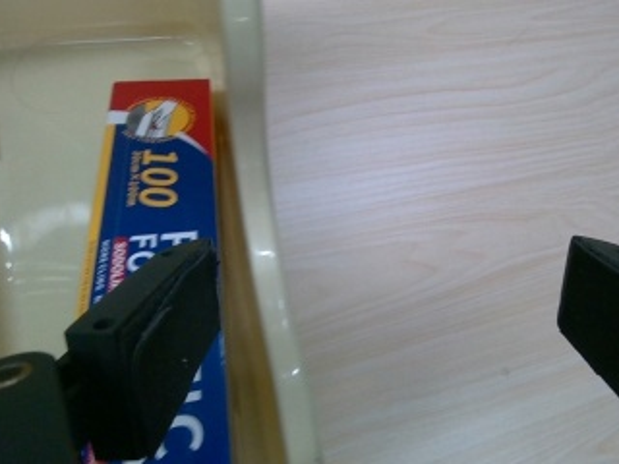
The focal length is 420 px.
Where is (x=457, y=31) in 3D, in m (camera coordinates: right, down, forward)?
(0.118, -0.160, 0.324)

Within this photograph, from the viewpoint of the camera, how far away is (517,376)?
30.1 centimetres

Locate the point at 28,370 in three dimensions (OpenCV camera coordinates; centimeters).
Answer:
(-4.0, 2.0, 6.4)

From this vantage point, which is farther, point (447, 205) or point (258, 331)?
point (447, 205)

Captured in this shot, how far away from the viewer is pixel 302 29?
0.306 meters

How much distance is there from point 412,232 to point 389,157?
5.8 centimetres

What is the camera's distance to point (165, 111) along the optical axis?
0.222 m

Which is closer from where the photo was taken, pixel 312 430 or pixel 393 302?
pixel 312 430

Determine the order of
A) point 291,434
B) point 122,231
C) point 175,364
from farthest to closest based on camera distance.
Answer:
point 122,231
point 291,434
point 175,364

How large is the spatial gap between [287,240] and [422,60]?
0.174m

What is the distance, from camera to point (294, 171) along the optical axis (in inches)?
11.59

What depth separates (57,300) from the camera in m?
0.266

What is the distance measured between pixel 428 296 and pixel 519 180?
0.395 feet

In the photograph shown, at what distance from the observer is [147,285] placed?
0.078 metres

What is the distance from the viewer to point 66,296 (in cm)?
26.7

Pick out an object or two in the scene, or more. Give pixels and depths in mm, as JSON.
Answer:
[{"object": "blue box", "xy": [186, 213], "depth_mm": 185}]

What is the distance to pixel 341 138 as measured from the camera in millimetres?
302
